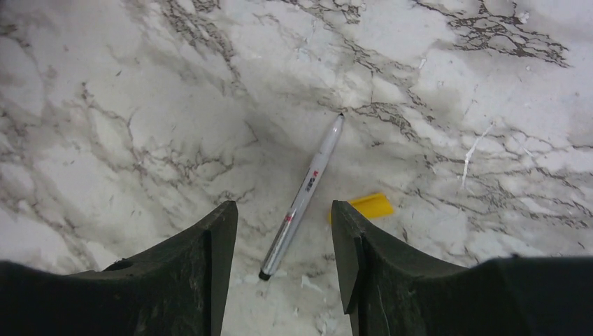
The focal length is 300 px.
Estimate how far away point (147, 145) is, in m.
0.240
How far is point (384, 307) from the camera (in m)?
0.065
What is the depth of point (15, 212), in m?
0.280
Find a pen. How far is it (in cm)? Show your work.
Pixel: (293, 217)
Edge pixels: (263, 279), (343, 115)
Size in the image = sqrt((343 - 263)**2 + (279 - 115)**2) = 182 px
Actual size ~ 12.9 cm
Distance from the camera = focal length * actual size / size in the image = 300 * 12.9 / 182 = 21.3 cm
